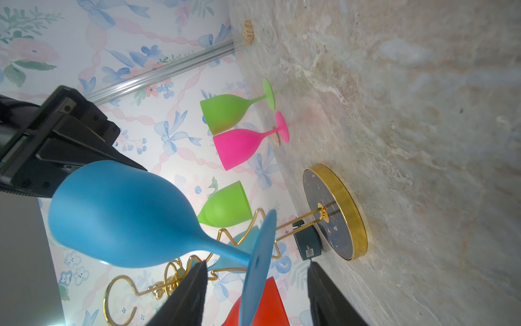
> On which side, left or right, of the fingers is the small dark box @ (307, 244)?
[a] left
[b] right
[b]
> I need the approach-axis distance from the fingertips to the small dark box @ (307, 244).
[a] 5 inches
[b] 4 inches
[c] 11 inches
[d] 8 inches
[c]
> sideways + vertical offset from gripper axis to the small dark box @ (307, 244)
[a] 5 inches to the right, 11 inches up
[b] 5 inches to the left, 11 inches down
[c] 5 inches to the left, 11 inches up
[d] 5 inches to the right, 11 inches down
[d]
